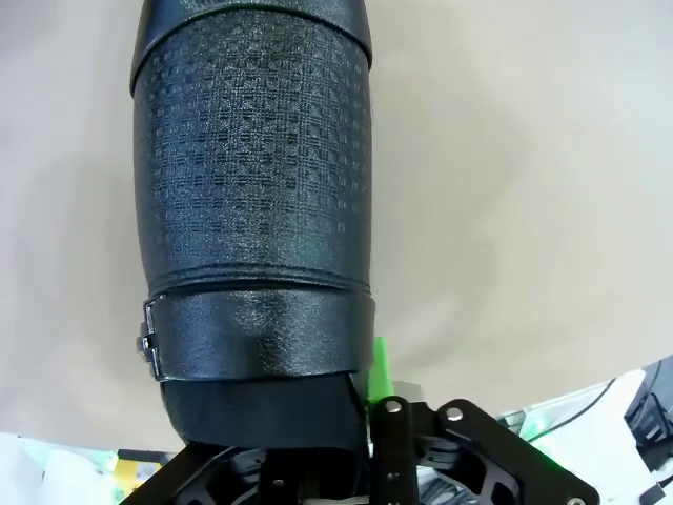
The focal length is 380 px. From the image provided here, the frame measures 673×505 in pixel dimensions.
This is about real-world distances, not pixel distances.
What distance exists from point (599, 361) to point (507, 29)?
0.798ft

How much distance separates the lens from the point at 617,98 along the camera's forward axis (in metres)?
0.146

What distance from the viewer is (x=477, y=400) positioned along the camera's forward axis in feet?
0.780

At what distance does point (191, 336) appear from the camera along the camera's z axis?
0.275 feet

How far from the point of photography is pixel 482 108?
148 millimetres

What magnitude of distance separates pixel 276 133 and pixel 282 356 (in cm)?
5.1

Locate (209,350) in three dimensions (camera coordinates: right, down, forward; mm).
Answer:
(-30, 21, 83)

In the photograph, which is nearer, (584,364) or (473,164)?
(473,164)

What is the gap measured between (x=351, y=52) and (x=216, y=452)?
0.381 ft

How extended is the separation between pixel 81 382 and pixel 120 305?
8.3 centimetres

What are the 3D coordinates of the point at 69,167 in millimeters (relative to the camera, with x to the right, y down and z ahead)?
(-123, -42, 142)

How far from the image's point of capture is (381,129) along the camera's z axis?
150 mm

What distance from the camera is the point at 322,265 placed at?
0.297 ft

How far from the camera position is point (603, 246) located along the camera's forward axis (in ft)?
0.616

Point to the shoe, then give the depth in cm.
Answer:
(253, 158), 8.4 cm

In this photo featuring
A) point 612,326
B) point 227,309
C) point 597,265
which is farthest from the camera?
point 612,326

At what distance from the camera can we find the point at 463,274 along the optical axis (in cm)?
18.7

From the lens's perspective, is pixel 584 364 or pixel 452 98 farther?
pixel 584 364
